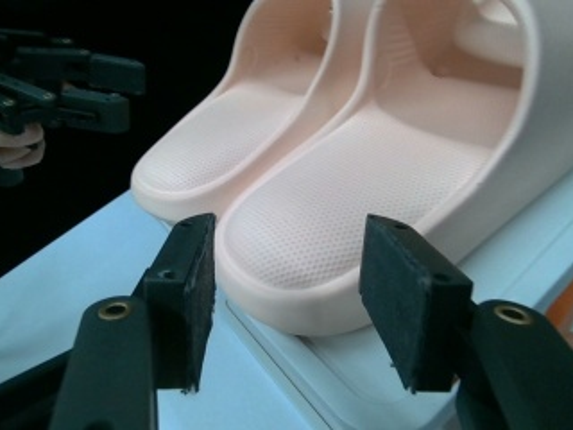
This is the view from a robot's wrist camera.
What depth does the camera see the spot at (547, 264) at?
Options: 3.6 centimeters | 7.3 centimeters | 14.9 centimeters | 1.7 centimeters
14.9 centimeters
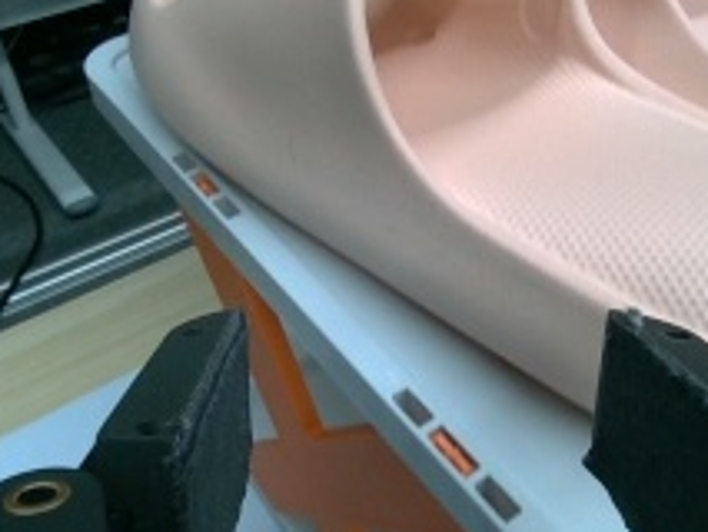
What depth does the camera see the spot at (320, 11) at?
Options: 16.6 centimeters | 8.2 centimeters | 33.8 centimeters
16.6 centimeters
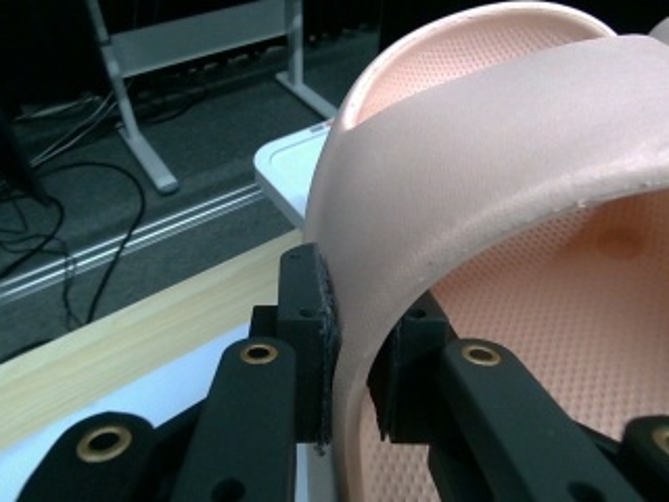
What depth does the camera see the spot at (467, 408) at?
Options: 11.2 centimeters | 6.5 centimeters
6.5 centimeters
